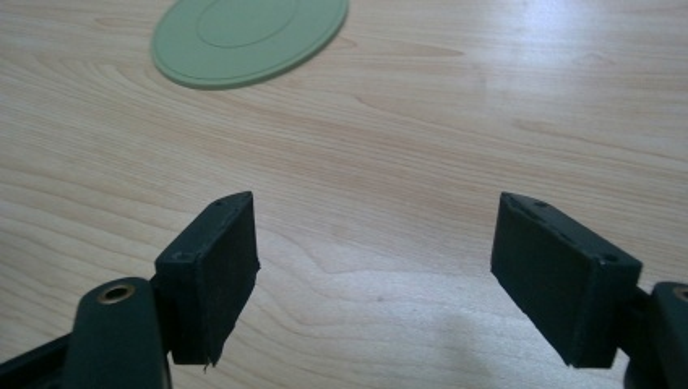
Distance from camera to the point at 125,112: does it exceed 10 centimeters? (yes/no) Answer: Yes
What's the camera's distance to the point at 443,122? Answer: 19.8 centimeters
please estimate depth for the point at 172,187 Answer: 20.3 centimeters
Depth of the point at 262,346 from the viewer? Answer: 15.0 centimeters
